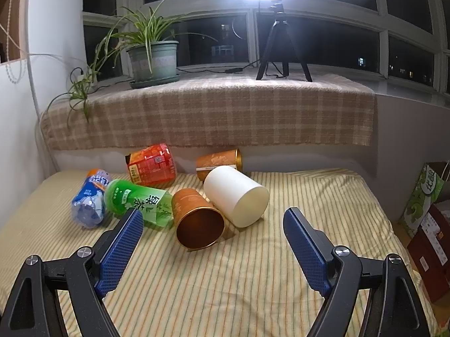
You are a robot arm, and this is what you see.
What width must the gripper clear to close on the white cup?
Roughly 6.6cm
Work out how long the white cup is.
Roughly 11.0cm
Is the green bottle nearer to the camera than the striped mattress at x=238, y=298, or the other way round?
The striped mattress
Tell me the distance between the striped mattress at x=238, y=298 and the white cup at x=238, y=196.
Roughly 13.8cm
